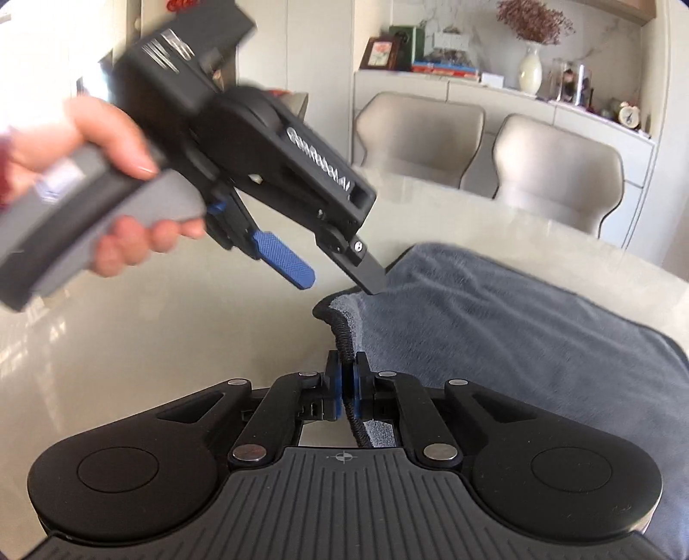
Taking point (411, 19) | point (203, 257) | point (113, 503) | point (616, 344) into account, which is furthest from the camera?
point (411, 19)

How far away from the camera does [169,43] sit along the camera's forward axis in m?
0.09

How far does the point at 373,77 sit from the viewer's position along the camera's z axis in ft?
3.75

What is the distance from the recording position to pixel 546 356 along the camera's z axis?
0.23 m

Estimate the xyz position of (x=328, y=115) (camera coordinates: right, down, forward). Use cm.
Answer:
(-8.4, -78.2, 133.6)

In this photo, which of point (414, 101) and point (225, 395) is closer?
point (225, 395)

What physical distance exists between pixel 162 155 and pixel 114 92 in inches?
1.72

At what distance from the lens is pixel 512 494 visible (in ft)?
0.14

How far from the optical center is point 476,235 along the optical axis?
0.39 metres

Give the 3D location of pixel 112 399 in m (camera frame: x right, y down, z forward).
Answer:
(-0.180, 0.088, 0.188)

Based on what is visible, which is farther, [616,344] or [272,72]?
[272,72]

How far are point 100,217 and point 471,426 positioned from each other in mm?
156

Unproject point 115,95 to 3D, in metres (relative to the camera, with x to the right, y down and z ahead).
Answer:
(-0.108, -0.088, 0.101)

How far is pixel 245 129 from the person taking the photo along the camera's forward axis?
4.12 inches

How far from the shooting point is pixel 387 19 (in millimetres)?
1177

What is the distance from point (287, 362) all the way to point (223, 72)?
1940mm

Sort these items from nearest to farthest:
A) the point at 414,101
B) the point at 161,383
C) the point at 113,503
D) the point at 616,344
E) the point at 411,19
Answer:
1. the point at 113,503
2. the point at 161,383
3. the point at 616,344
4. the point at 414,101
5. the point at 411,19

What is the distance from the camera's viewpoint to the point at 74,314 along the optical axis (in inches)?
10.09

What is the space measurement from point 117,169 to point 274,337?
17.6 centimetres

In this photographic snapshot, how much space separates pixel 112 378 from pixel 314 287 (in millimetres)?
204

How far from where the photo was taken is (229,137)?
0.369 ft

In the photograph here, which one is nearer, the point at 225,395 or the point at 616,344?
the point at 225,395

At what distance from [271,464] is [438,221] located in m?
0.41
